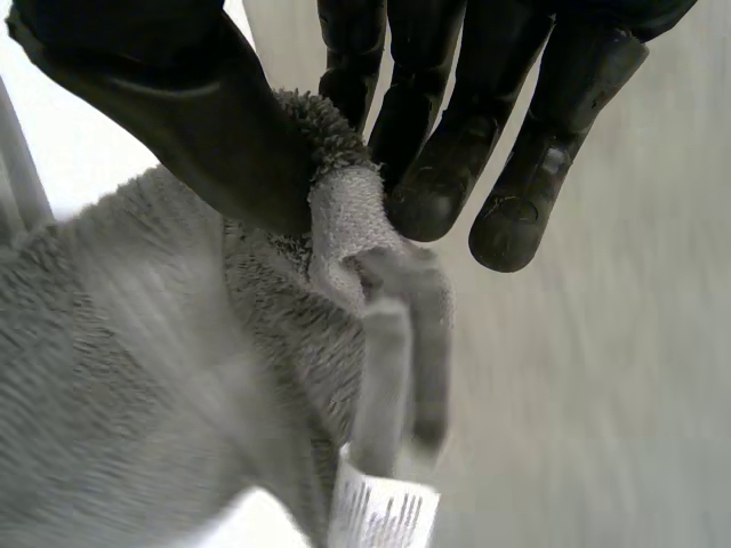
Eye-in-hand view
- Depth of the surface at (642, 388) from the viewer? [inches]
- 20.9 inches
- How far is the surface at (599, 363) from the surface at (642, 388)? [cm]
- 5.5 centimetres
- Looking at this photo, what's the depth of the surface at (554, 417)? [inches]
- 22.2 inches
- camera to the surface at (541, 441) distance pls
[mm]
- 571 millimetres
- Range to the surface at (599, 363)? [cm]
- 54.3 centimetres
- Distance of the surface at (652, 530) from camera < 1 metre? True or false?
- true
